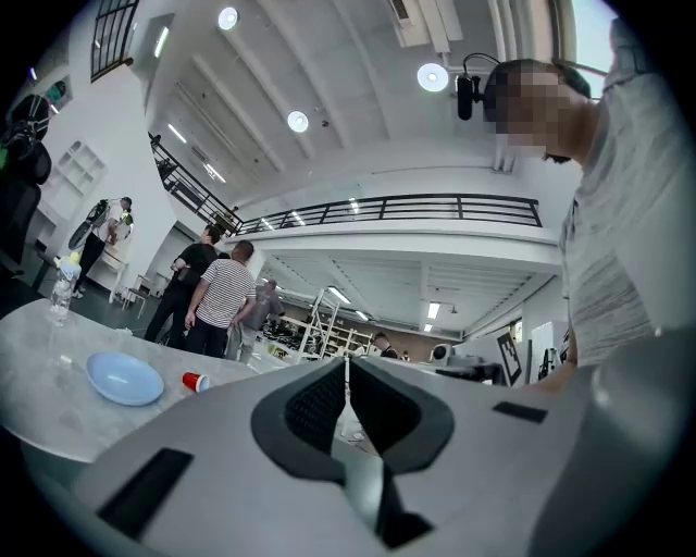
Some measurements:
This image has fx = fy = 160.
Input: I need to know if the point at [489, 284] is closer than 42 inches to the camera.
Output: No.
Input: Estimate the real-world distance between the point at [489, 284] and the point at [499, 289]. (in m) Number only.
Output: 0.347
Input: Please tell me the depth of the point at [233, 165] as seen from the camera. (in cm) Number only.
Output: 559.8
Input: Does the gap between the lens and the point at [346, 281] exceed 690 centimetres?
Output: No.
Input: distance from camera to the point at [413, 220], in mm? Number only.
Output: 2140
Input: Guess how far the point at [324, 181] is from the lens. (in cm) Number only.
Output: 455.1
